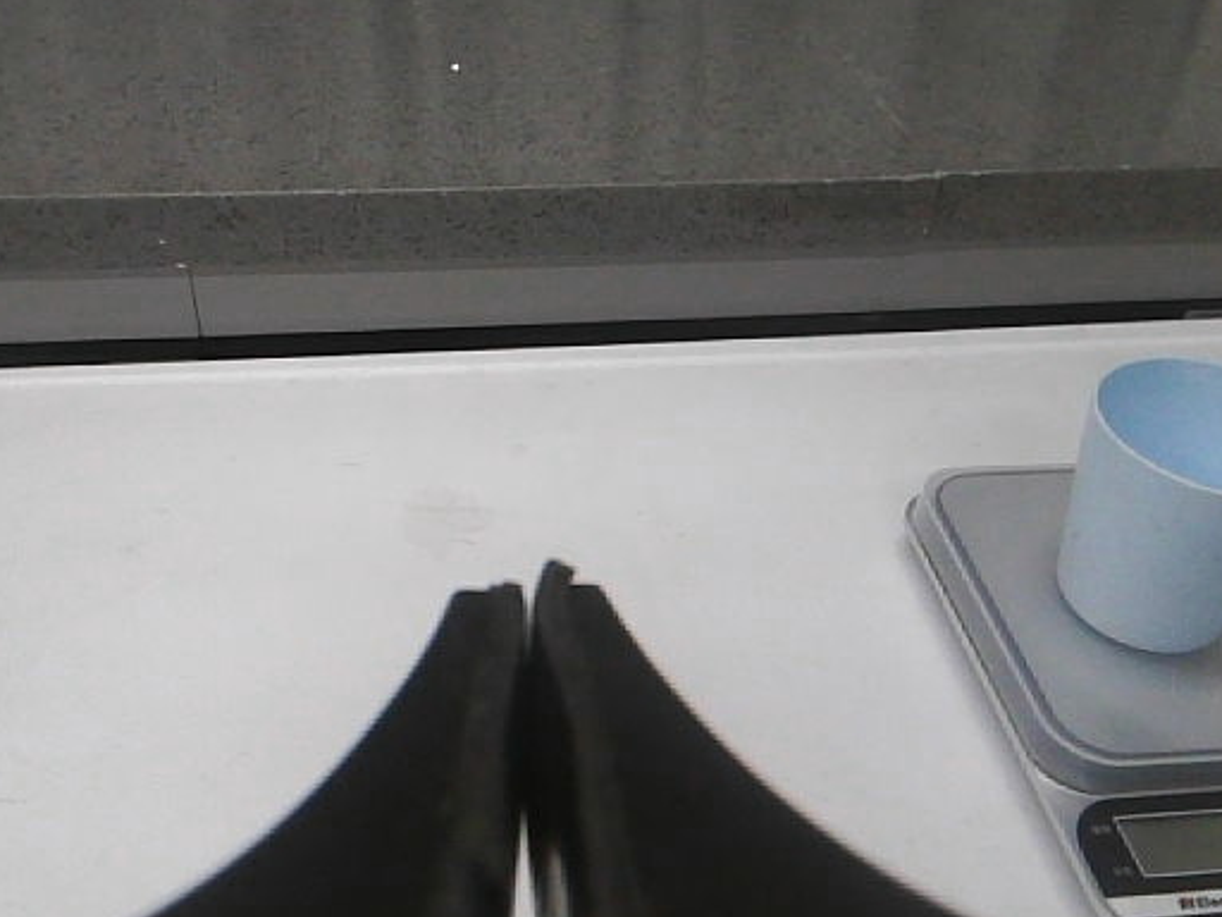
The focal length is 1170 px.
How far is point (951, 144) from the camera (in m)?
0.606
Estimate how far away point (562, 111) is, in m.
0.635
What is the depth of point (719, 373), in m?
0.607
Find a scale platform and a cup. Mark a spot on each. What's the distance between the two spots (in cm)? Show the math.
Scale platform: pixel (1151, 755), depth ~ 37.9 cm
Cup: pixel (1173, 543), depth ~ 37.6 cm
Offset in the image plane ~ 6.9 cm
Depth offset = 37.9 - 37.6 = 0.3 cm
Total distance = sqrt(offset in the image plane**2 + depth offset**2) = sqrt(6.9**2 + 0.3**2) = 6.9 cm
